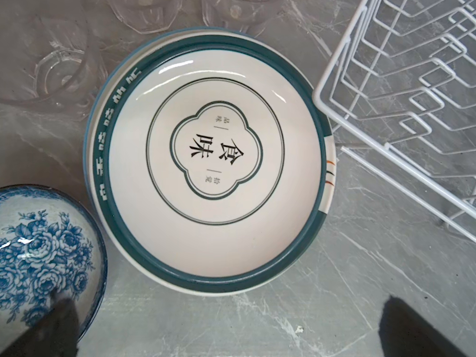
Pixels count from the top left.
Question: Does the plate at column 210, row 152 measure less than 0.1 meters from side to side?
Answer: No.

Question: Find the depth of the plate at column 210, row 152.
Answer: The z-distance from the camera to the plate at column 210, row 152 is 0.266 meters.

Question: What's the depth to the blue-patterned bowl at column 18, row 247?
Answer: From the lens, the blue-patterned bowl at column 18, row 247 is about 0.254 meters away.

